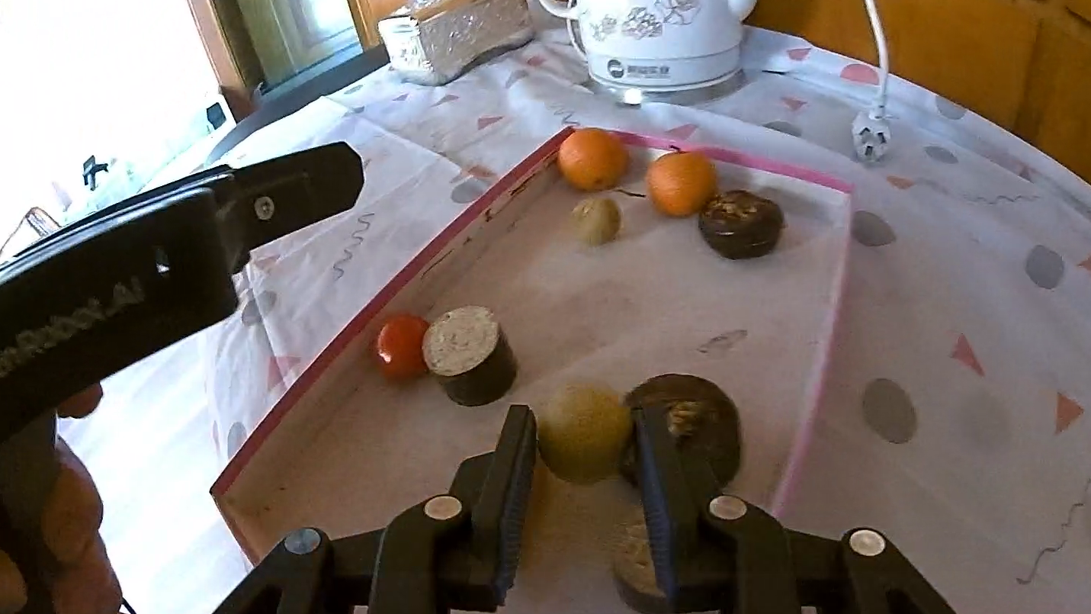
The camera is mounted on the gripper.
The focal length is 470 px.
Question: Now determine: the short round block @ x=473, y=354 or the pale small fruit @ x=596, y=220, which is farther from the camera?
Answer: the pale small fruit

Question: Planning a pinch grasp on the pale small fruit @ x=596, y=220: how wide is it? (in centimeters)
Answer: 2.6 centimeters

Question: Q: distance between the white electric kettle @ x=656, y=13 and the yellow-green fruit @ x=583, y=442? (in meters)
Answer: 0.336 meters

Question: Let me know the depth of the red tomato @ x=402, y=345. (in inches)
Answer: 7.6 inches

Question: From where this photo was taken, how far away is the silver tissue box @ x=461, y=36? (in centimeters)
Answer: 49.2 centimeters

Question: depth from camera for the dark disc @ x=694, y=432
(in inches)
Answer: 5.7 inches

